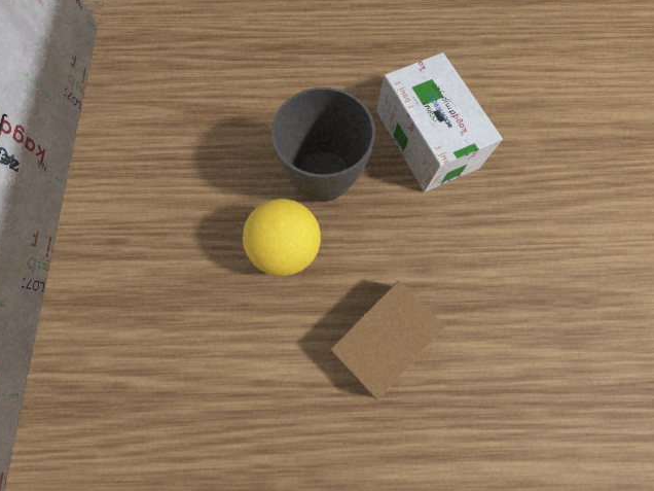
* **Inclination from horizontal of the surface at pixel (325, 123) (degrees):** 79
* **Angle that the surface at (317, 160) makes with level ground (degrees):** 0
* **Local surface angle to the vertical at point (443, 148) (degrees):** 90
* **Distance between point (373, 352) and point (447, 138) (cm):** 19.5
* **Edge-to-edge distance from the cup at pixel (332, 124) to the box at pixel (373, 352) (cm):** 9.1
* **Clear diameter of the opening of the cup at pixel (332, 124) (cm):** 7.9
